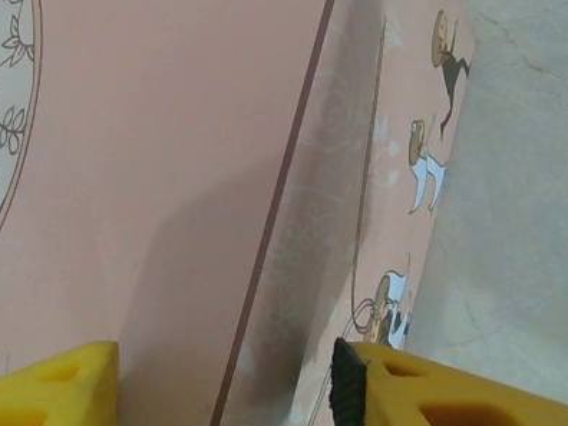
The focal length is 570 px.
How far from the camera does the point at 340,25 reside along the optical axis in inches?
3.42

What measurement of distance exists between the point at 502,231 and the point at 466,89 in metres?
0.040

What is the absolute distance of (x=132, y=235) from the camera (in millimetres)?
96

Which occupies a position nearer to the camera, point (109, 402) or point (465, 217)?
point (109, 402)

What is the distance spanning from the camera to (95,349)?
0.283 ft

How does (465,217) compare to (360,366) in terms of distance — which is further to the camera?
(465,217)

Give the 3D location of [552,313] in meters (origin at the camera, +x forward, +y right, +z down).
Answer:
(0.144, 0.064, 0.024)

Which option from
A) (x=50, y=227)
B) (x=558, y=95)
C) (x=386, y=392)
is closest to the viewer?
(x=386, y=392)

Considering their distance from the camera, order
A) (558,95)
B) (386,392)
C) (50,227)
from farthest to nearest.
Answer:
(558,95), (50,227), (386,392)

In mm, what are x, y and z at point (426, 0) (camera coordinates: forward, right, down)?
(117, 30, -44)

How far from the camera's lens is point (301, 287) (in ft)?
0.301

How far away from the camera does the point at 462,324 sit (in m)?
0.152

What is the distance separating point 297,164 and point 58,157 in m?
0.052

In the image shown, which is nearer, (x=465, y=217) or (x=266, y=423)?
(x=266, y=423)

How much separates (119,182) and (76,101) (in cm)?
2.2

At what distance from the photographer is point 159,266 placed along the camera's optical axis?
0.302 ft

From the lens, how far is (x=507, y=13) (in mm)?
157

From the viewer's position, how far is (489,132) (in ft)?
0.510

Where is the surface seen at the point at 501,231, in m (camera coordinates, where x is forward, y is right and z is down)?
(0.151, 0.055, 0.004)

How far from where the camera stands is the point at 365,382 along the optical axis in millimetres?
79

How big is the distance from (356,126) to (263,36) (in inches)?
0.88

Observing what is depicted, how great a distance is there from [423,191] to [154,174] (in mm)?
73
